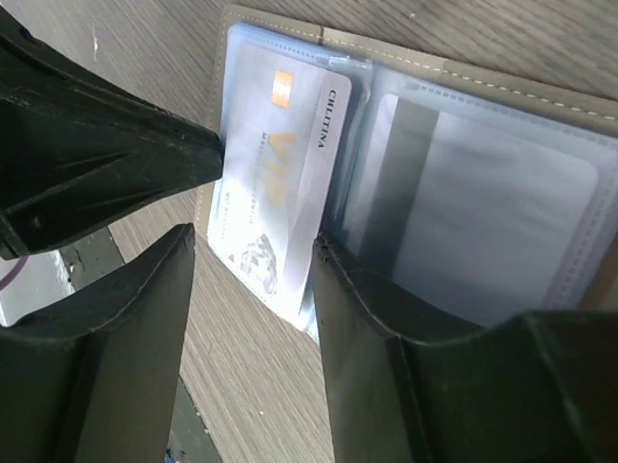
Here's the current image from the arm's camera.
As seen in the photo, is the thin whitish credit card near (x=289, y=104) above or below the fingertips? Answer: above
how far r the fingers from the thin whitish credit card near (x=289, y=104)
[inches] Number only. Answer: 1.8
